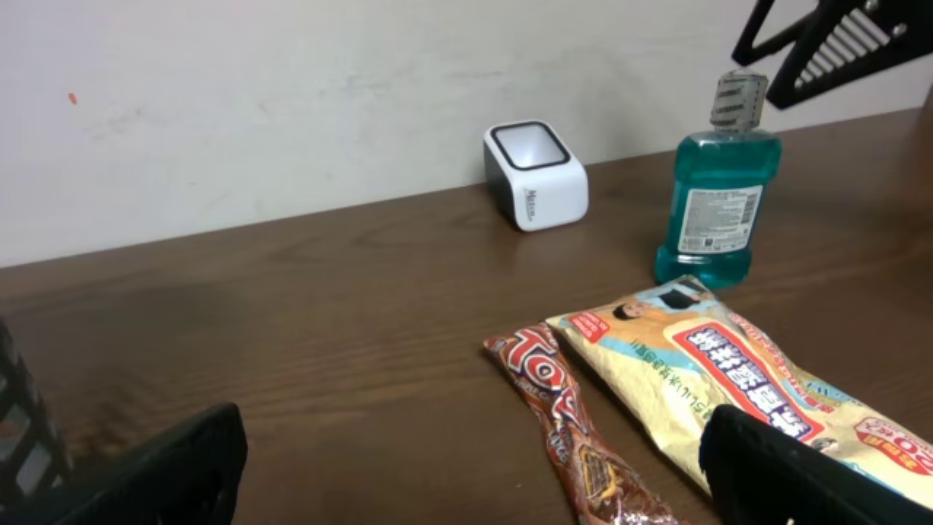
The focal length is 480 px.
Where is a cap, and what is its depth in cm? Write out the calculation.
Pixel: (744, 85)
Endpoints: (733, 129), (745, 69)
Size in pixels = √((745 - 733)² + (129 - 69)²) = 61 px
Actual size ≈ 4.3 cm
Depth = focal length · actual size / size in pixels = 480 · 4.3 / 61 = 33.8 cm
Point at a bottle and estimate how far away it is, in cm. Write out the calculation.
Pixel: (726, 161)
Endpoints: (676, 171), (766, 188)
Size in pixels = √((766 - 676)² + (188 - 171)²) = 92 px
Actual size ≈ 6.9 cm
Depth = focal length · actual size / size in pixels = 480 · 6.9 / 92 = 36.0 cm
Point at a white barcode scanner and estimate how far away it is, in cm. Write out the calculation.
Pixel: (535, 174)
Endpoints: (488, 183), (581, 165)
Size in pixels = √((581 - 488)² + (183 - 165)²) = 95 px
Actual size ≈ 10.7 cm
Depth = focal length · actual size / size in pixels = 480 · 10.7 / 95 = 54.1 cm
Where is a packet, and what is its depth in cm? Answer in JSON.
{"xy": [685, 359], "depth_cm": 28.2}
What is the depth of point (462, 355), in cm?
35.9
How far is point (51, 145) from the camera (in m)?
0.482
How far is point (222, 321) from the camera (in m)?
0.413
